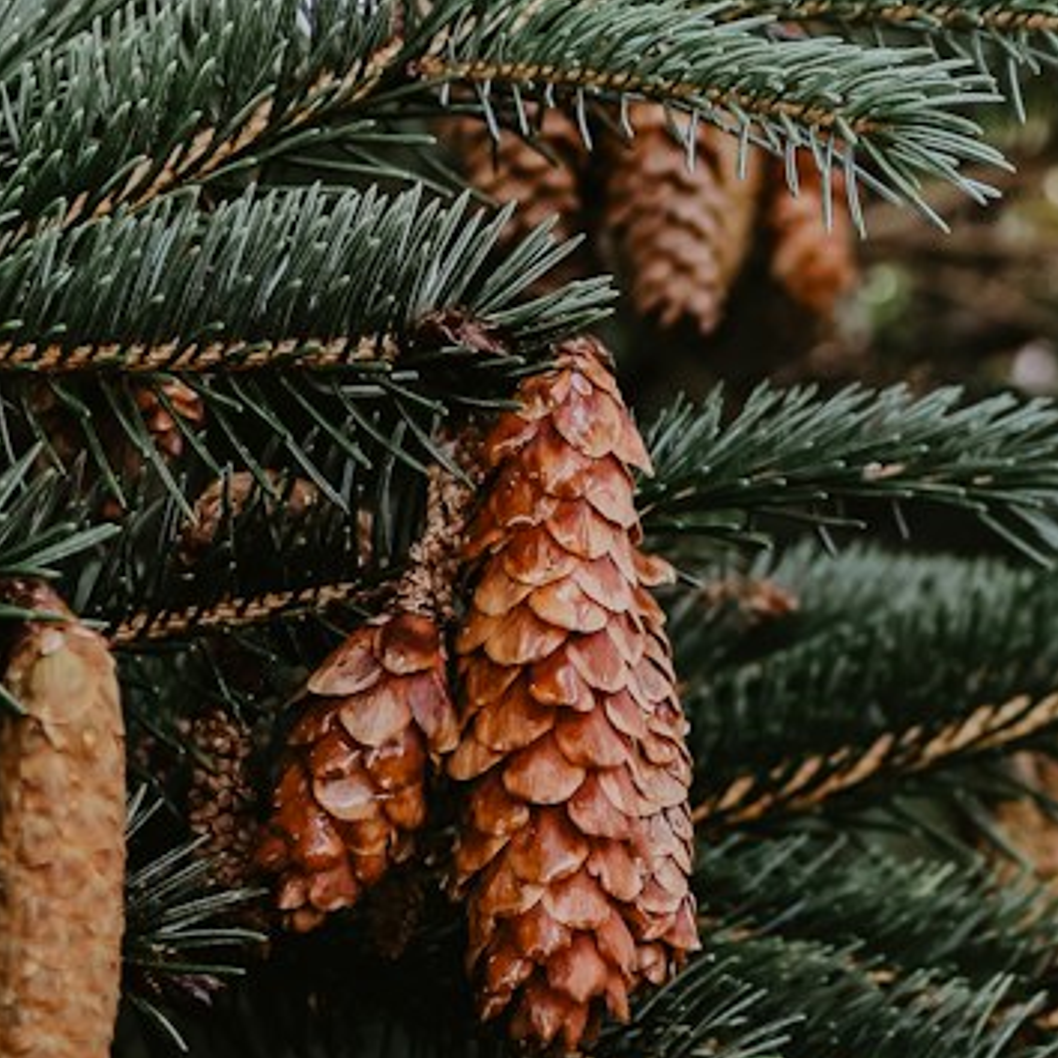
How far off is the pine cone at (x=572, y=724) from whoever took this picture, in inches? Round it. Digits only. 15
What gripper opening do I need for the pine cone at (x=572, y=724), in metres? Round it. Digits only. 0.03
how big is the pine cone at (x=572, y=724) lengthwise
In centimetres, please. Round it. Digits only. 9
